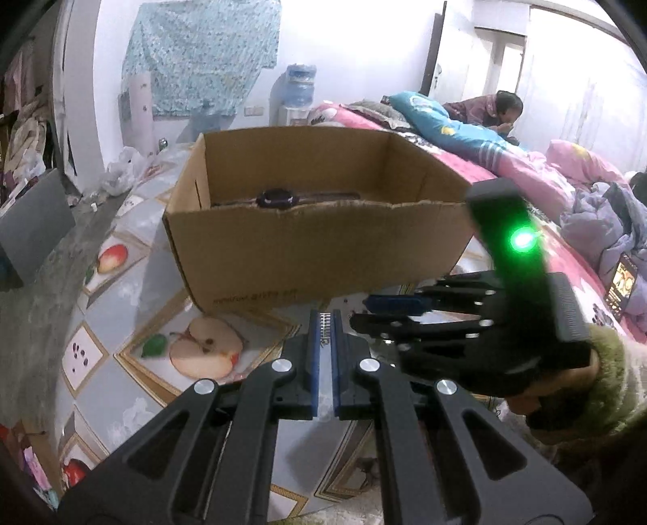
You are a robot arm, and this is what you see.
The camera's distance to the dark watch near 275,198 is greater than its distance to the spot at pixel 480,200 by 0.25 metres.
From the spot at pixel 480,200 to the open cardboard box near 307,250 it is 0.13 metres.
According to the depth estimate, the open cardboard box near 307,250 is 0.19 metres from the camera.
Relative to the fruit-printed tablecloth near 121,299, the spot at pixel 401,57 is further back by 1.65 metres.
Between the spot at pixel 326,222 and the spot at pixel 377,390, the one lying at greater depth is the spot at pixel 326,222.
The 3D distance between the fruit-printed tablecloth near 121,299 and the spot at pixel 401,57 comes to 2.85 metres.
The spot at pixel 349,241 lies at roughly 0.19 metres from the camera.
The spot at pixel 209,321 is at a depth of 0.20 metres.
